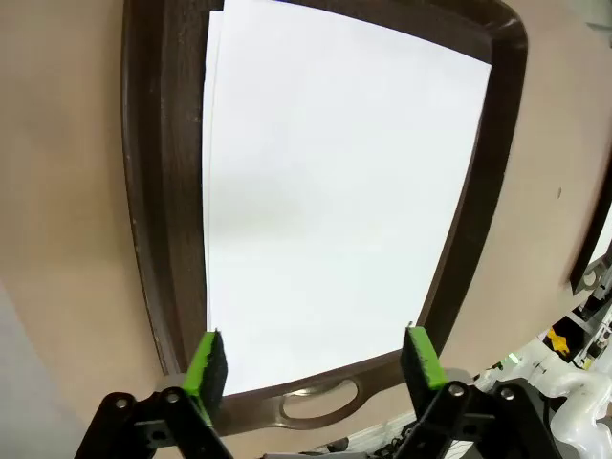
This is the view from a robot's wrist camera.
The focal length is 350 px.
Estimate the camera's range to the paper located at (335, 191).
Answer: 233 mm.
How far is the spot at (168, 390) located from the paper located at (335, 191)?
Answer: 169 mm.
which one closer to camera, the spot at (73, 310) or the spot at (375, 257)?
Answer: The spot at (73, 310).
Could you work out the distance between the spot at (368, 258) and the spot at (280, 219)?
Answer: 89 mm.
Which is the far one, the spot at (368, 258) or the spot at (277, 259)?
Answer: The spot at (368, 258).
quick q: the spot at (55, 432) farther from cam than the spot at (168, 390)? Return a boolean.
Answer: True
